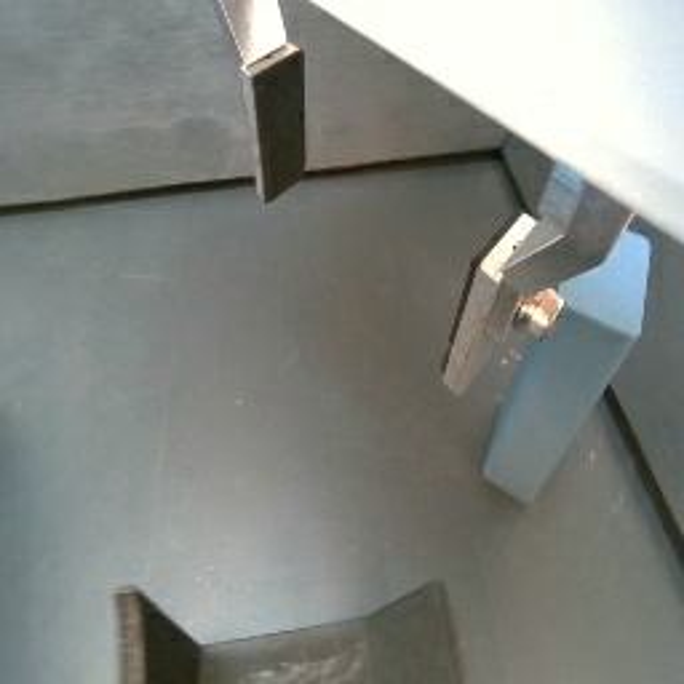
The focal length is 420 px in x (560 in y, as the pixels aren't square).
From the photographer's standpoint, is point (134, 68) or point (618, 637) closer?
point (618, 637)

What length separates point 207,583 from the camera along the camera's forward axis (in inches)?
7.71

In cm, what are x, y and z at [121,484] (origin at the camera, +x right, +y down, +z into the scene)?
(-11.3, 5.6, 22.0)

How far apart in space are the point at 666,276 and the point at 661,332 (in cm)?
2.4

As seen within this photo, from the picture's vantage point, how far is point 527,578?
19.3 centimetres

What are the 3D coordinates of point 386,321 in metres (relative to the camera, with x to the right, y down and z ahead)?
(0.033, -0.011, 0.268)

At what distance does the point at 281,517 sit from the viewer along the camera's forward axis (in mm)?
210

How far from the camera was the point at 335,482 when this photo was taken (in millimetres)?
218

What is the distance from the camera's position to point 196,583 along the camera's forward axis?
0.643 ft

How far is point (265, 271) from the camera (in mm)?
293

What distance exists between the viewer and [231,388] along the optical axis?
0.247 metres

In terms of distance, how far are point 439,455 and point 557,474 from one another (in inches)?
2.39

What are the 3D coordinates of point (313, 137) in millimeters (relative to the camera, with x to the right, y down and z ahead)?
(-16, -123, 331)

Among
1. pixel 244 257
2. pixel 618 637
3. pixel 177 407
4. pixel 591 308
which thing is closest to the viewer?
pixel 591 308

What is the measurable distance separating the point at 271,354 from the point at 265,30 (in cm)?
15.6

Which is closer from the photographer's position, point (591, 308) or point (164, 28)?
point (591, 308)

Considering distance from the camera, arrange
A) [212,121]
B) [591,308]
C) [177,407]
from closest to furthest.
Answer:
[591,308] < [177,407] < [212,121]

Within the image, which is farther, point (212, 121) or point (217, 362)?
point (212, 121)

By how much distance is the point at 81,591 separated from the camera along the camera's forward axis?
195mm

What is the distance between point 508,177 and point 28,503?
0.363 m

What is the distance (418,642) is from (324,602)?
50 mm

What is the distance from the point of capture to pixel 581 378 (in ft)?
0.492

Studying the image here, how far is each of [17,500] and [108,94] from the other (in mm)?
229
